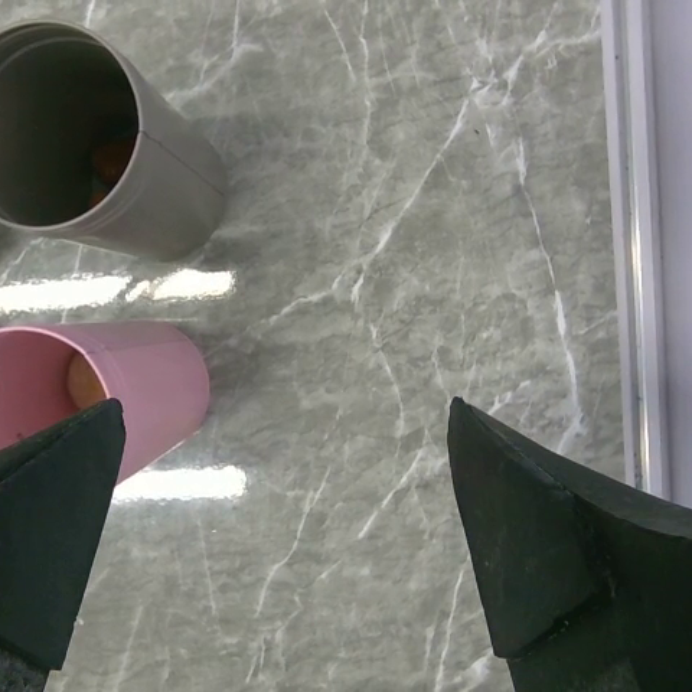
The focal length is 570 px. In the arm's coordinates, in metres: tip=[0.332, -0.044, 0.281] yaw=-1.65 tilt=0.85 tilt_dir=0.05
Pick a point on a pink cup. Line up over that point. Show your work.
Pink cup: at (0, 392)
Where the gripper would land: (351, 354)
Gap right in the picture ≈ -0.202 m
Gap up in the picture ≈ -0.019 m
Picture right, in the arm's axes = (cos(yaw), sin(yaw)) = (cos(-1.65), sin(-1.65)) = (-0.079, -0.997)
Picture up, in the arm's axes = (-sin(yaw), cos(yaw)) = (0.997, -0.079)
Move = gap right × picture right + gap up × picture up = -0.202 × (-0.079, -0.997) + (-0.019) × (0.997, -0.079) = (-0.003, 0.203) m
New position = tip + move = (0.332, -0.044) + (-0.003, 0.203) = (0.329, 0.159) m
Distance to move = √((-0.003)² + 0.203²) = 0.203 m
Already lined up (within 0.02 m)? 0.203 ≥ 0.02, so no
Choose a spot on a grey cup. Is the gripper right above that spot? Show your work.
Grey cup: at (46, 85)
Where the gripper would land: (351, 354)
Gap right in the picture ≈ -0.167 m
Gap up in the picture ≈ 0.159 m
Picture right, in the arm's axes = (cos(yaw), sin(yaw)) = (cos(-1.65), sin(-1.65)) = (-0.079, -0.997)
Picture up, in the arm's axes = (-sin(yaw), cos(yaw)) = (0.997, -0.079)
Move = gap right × picture right + gap up × picture up = -0.167 × (-0.079, -0.997) + 0.159 × (0.997, -0.079) = (0.172, 0.154) m
New position = tip + move = (0.332, -0.044) + (0.172, 0.154) = (0.504, 0.110) m
Distance to move = √(0.172² + 0.154²) = 0.231 m
Lined up (within 0.02 m)? 0.231 ≥ 0.02, so no
